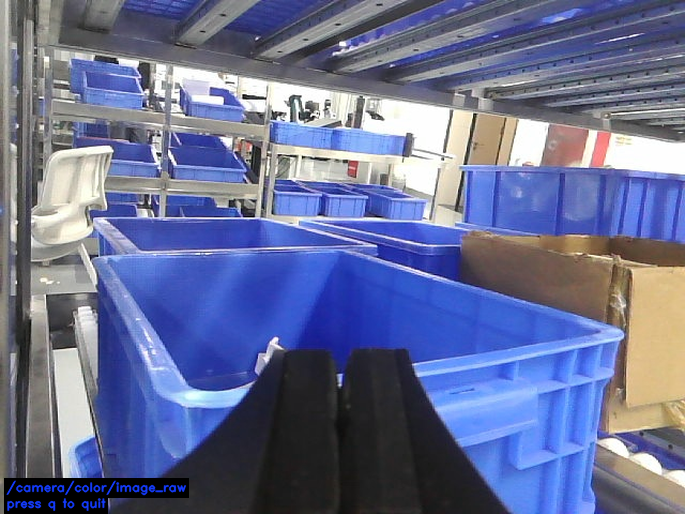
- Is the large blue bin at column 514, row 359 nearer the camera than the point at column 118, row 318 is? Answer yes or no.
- yes
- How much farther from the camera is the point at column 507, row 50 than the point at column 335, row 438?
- approximately 0.83 metres
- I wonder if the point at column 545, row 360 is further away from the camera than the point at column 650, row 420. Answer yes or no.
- no
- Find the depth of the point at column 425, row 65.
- approximately 1.09 metres
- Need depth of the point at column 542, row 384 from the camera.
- approximately 0.34 metres
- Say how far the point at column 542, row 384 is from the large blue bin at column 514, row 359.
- approximately 0.04 metres
